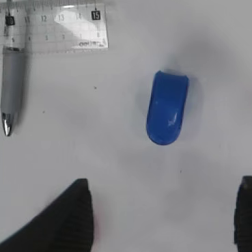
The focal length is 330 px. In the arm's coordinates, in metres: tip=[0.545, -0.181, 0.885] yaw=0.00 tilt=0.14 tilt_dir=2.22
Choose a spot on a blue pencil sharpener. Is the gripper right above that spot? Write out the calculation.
Blue pencil sharpener: pixel (167, 108)
Spot straight below the gripper: (169, 130)
Error right in the image: about -0.002 m
Error up in the image: about 0.011 m
Image right, in the arm's axes = (cos(yaw), sin(yaw)) = (cos(0.00), sin(0.00)) = (1.000, 0.000)
Image up, in the arm's axes = (-sin(yaw), cos(yaw)) = (0.000, 1.000)
Move = error right * image right + error up * image up = -0.002 * (1.000, 0.000) + 0.011 * (0.000, 1.000) = (-0.002, 0.011) m
New position = tip + move = (0.545, -0.181) + (-0.002, 0.011) = (0.543, -0.170) m
Length of the move = sqrt((-0.002)^2 + 0.011^2) = 0.011 m
Lined up (within 0.02 m)? 0.011 < 0.02, so yes
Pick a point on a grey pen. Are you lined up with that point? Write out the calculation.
Grey pen: pixel (14, 68)
Spot straight below the gripper: (169, 130)
Error right in the image: about -0.095 m
Error up in the image: about 0.027 m
Image right, in the arm's axes = (cos(yaw), sin(yaw)) = (cos(0.00), sin(0.00)) = (1.000, 0.000)
Image up, in the arm's axes = (-sin(yaw), cos(yaw)) = (0.000, 1.000)
Move = error right * image right + error up * image up = -0.095 * (1.000, 0.000) + 0.027 * (0.000, 1.000) = (-0.095, 0.027) m
New position = tip + move = (0.545, -0.181) + (-0.095, 0.027) = (0.450, -0.154) m
Length of the move = sqrt((-0.095)^2 + 0.027^2) = 0.099 m
Lined up (within 0.02 m)? 0.099 >= 0.02, so no
